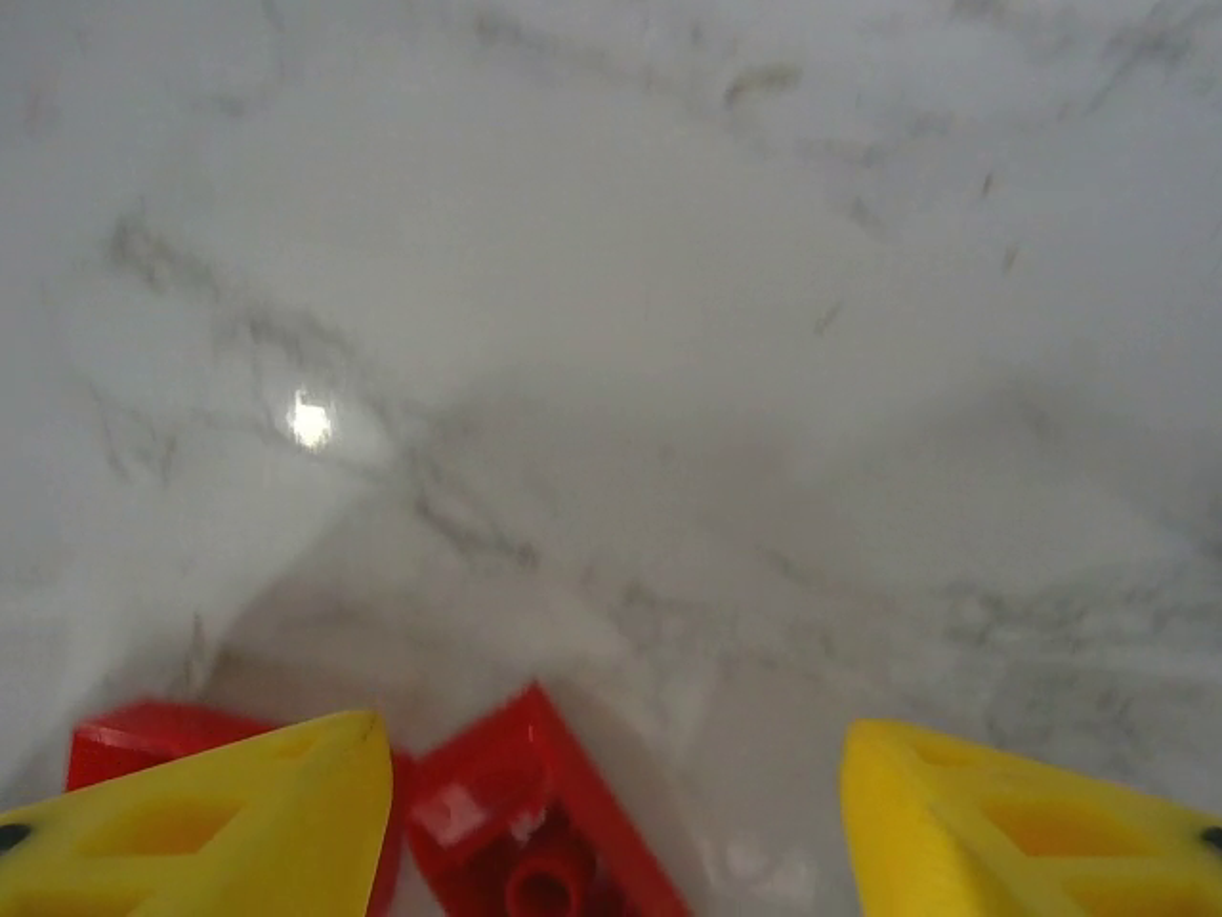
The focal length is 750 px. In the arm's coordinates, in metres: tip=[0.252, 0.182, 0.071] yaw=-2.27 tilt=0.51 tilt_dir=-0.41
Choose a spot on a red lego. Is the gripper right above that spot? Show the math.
Red lego: pixel (520, 831)
Spot straight below the gripper: (663, 661)
Gap right in the image ~ -0.024 m
Gap up in the image ~ -0.028 m
Image right, in the arm's axes = (cos(yaw), sin(yaw)) = (cos(-2.27), sin(-2.27)) = (-0.644, -0.765)
Image up, in the arm's axes = (-sin(yaw), cos(yaw)) = (0.765, -0.644)
Move = gap right * image right + gap up * image up = -0.024 * (-0.644, -0.765) + (-0.028) * (0.765, -0.644) = (-0.006, 0.036) m
Goal = tip + move = (0.252, 0.182) + (-0.006, 0.036) = (0.246, 0.218) m
Length of the move = sqrt((-0.006)**2 + 0.036**2) = 0.036 m
Lined up (within 0.02 m)? 0.036 >= 0.02, so no
